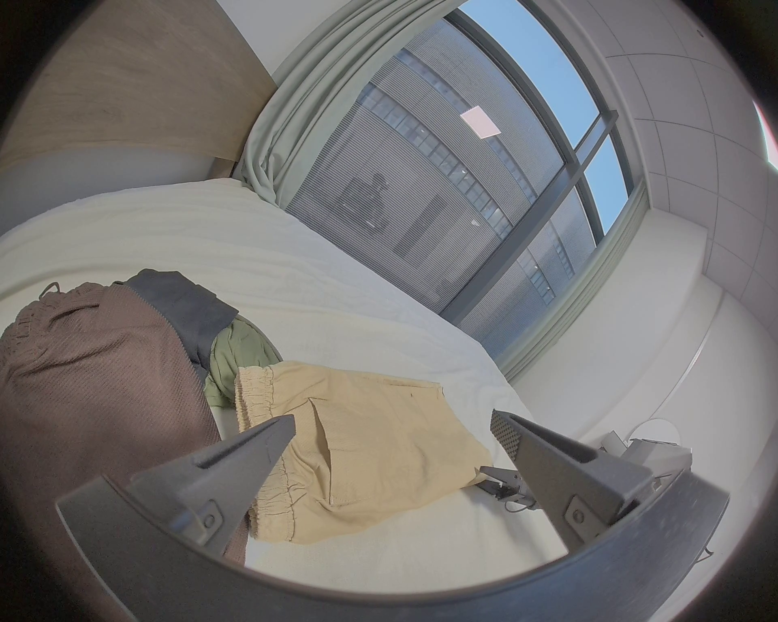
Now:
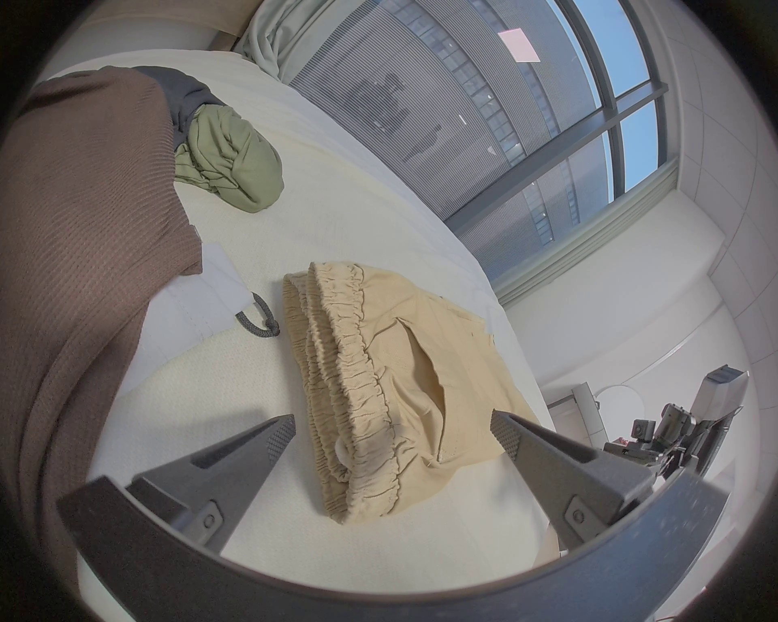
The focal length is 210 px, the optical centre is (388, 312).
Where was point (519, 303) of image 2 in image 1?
[532, 368]
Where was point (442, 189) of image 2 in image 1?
[440, 276]
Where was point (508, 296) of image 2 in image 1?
[521, 363]
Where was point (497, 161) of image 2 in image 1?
[485, 234]
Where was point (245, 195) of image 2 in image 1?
hidden
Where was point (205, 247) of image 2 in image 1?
hidden
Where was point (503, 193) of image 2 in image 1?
[497, 269]
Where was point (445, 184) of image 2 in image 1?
[442, 271]
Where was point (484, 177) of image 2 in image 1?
[477, 257]
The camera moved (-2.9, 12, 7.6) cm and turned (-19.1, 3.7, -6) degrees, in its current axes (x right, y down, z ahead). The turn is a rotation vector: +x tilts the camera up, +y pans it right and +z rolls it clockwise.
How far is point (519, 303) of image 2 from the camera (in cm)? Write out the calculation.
In image 1: (532, 368)
Lens distortion: too large to triangulate
Depth by eye: about 194.8 cm
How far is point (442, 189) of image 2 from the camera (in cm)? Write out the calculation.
In image 1: (440, 276)
Lens distortion: too large to triangulate
Depth by eye: about 124.3 cm
